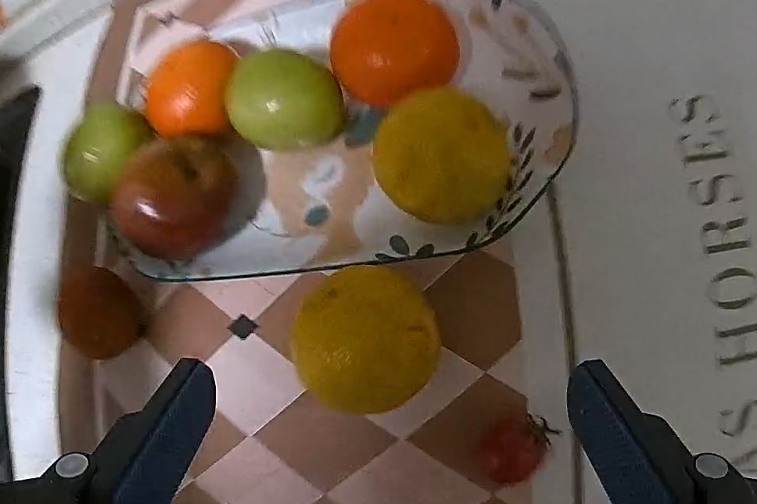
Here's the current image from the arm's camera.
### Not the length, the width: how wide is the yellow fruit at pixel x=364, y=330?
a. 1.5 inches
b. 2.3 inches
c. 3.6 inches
b

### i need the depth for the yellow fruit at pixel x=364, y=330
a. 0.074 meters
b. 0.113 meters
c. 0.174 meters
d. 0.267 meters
c

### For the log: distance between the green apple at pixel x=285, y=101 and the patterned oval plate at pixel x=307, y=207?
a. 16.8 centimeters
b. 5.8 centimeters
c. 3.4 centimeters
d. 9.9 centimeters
b

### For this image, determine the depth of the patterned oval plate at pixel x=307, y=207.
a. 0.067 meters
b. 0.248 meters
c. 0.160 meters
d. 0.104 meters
b

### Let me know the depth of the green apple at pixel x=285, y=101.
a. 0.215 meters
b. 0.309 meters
a

